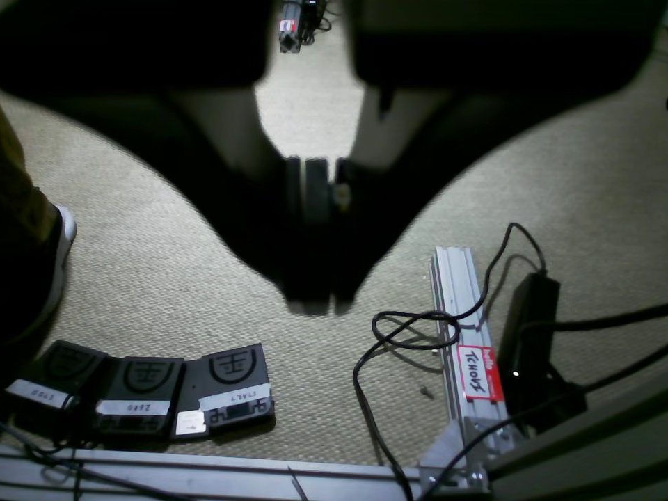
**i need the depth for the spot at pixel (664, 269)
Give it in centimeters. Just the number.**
74.9

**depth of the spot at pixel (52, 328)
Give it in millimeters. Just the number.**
592

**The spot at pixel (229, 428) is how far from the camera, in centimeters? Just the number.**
51.8

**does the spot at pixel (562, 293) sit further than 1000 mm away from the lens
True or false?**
False

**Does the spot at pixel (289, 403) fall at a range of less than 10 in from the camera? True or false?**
False

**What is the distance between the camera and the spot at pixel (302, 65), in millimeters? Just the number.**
1201

